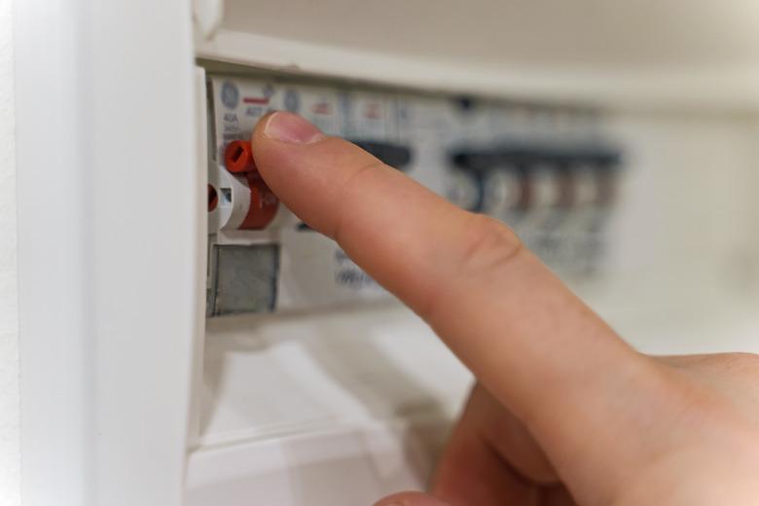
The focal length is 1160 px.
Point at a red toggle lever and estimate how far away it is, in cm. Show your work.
Location: (255, 184)
Opposite edges: (234, 140), (266, 226)
Span in the image = sqrt((266 - 234)^2 + (226 - 140)^2) = 92 px
Real span ≈ 2.2 cm
Depth = focal length * real span / span in the image = 1160 * 2.2 / 92 = 27.7 cm
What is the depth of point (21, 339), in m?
0.263
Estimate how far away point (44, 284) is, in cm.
25.8
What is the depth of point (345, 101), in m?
0.327
